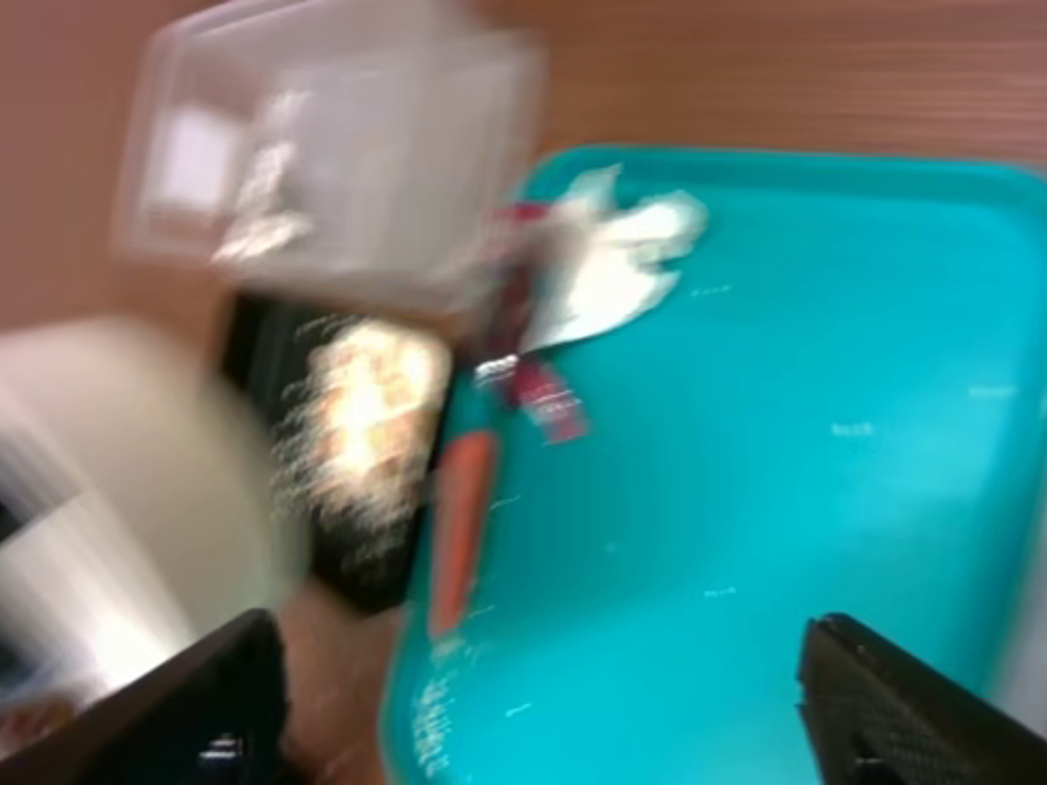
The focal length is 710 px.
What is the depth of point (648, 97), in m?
0.405
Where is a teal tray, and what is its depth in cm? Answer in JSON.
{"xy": [799, 480], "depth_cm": 32.8}
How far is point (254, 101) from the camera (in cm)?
61.3
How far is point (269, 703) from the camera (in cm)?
9.1
